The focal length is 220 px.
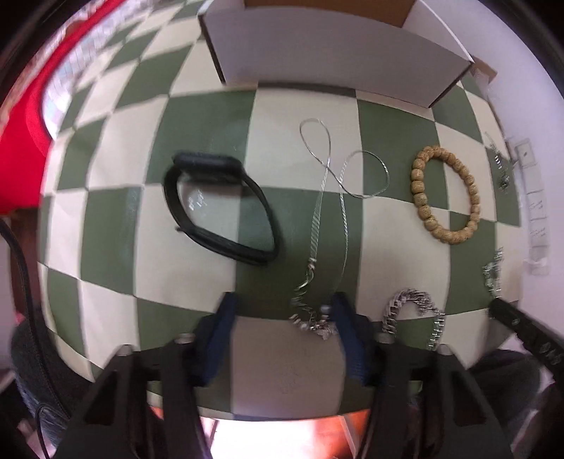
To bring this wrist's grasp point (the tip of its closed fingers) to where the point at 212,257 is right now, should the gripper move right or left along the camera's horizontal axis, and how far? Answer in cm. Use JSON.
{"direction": "left", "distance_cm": 4.3}

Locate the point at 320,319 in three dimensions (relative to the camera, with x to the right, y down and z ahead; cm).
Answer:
(2.3, 4.9, 12.5)

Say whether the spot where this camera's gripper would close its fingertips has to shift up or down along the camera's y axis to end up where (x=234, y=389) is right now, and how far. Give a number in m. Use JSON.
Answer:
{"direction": "down", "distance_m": 0.070}

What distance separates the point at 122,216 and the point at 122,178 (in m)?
0.030

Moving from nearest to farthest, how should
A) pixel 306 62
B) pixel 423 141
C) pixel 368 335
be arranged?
1. pixel 368 335
2. pixel 306 62
3. pixel 423 141

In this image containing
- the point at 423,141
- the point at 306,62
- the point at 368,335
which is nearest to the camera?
the point at 368,335

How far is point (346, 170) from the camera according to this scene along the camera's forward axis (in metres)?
0.129

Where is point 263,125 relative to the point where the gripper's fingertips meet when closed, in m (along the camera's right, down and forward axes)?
(-0.013, -0.111, 0.000)

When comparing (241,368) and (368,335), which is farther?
(241,368)

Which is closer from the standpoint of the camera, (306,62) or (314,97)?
(306,62)

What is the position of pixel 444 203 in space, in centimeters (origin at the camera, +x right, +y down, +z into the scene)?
(12.2, -2.7, 12.8)

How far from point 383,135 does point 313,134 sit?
0.172ft

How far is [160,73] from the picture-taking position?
0.135 metres

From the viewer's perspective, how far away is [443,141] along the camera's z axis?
131 millimetres

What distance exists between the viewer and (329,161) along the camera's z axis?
129mm

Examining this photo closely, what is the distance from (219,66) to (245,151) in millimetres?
72

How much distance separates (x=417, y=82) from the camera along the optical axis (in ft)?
0.347

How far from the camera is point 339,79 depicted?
124 millimetres

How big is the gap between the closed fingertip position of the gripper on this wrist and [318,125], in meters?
0.114

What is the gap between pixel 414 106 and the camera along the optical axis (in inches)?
5.21

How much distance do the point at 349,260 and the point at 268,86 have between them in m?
0.137

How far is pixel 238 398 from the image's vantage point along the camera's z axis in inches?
4.77

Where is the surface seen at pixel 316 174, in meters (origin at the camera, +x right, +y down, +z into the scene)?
(0.021, -0.040, 0.129)

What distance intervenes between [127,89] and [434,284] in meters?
0.322

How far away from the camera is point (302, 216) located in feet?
0.419

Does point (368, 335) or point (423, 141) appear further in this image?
point (423, 141)

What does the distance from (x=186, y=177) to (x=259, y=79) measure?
0.092 meters
